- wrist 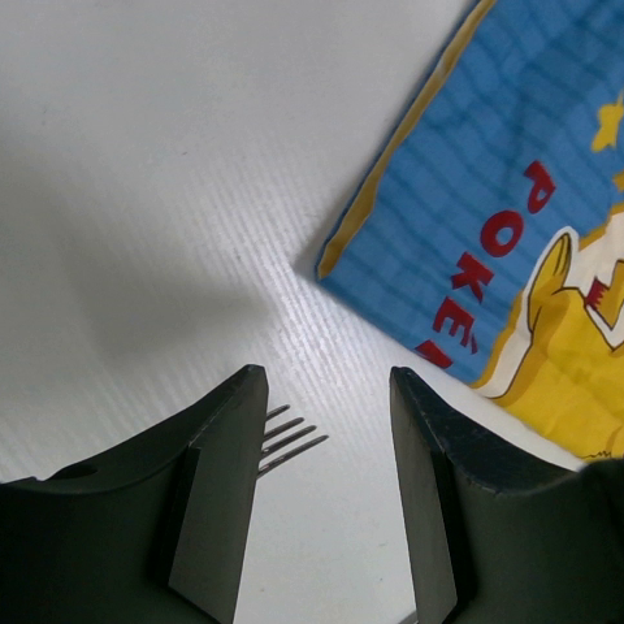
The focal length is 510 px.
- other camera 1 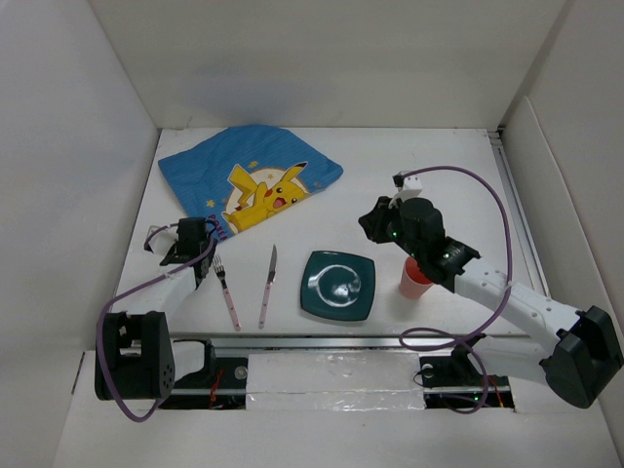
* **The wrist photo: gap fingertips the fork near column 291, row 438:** 5 cm
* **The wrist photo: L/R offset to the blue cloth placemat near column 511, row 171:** 7 cm to the right
